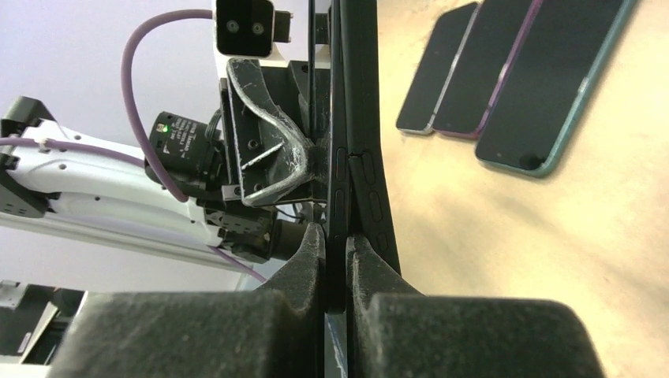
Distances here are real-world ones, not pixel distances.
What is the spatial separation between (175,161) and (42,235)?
688mm

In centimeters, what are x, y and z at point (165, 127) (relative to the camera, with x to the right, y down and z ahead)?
(-14.6, -5.6, 28.4)

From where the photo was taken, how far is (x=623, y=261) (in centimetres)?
18.2

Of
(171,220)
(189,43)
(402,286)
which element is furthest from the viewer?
(189,43)

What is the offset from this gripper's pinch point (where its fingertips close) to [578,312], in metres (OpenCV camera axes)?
(0.138, 0.052, 0.044)

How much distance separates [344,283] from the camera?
0.084 metres

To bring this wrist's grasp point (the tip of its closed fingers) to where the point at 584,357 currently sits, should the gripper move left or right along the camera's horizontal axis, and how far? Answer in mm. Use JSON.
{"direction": "right", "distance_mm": 24}

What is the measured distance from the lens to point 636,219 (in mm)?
182

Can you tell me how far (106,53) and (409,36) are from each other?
0.525 metres

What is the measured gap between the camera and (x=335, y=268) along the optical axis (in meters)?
0.095

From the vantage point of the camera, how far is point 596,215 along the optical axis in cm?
20.0

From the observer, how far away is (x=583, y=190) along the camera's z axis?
0.210 metres

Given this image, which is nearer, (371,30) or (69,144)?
(371,30)

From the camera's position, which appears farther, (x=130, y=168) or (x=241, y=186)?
(x=130, y=168)

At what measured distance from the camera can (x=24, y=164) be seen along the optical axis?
0.323 meters

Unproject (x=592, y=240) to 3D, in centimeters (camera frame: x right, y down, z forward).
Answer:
(14.7, 2.7, 19.8)

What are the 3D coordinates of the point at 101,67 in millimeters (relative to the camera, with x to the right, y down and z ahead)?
(-429, -228, 606)

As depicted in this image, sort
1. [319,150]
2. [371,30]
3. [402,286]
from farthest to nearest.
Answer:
[319,150], [371,30], [402,286]

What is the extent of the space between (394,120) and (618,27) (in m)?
0.255

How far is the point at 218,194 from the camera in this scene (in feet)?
1.087

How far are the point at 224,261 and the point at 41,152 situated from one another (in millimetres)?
523

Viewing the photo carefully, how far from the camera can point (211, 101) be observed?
682 mm

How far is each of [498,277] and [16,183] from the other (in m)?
0.451

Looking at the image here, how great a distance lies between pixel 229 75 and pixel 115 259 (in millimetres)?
786

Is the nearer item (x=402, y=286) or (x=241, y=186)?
(x=402, y=286)

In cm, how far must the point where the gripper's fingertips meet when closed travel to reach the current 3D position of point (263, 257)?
35.7

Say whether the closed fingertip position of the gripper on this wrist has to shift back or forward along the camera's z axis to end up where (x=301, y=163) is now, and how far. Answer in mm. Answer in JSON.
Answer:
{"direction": "forward", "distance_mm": 22}
